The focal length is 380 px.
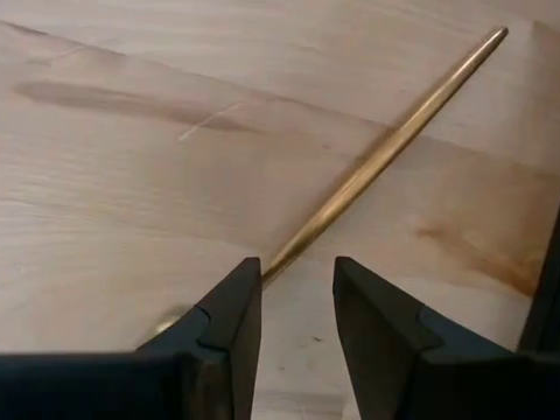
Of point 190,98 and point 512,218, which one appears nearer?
point 190,98

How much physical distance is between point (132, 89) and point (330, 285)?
8.6cm

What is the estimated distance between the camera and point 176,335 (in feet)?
0.20

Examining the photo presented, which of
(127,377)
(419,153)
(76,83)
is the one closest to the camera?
(127,377)

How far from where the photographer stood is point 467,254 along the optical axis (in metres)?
0.13

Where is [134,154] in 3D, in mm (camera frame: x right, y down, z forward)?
(-43, -16, 109)

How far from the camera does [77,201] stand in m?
0.11

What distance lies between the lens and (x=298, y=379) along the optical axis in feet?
0.43

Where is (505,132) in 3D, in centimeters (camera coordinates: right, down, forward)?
(7.5, -2.6, 12.8)

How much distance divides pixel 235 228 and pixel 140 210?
2.9cm

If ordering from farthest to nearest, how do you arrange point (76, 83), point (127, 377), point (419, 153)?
point (419, 153), point (76, 83), point (127, 377)

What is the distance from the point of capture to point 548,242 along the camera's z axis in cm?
13.9

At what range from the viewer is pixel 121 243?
0.368ft

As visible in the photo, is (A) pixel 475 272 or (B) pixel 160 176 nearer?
(B) pixel 160 176

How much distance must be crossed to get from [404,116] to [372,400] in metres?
0.08

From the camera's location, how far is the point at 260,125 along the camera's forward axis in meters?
0.11

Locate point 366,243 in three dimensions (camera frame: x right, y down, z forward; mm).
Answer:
(28, 11, 126)

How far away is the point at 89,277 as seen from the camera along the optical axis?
0.11m

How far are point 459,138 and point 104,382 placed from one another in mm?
124

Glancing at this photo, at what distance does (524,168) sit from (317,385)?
0.10 metres

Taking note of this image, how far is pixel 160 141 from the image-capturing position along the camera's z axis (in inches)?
4.31

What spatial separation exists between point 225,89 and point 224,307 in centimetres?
6.7

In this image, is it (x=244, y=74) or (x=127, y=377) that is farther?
(x=244, y=74)
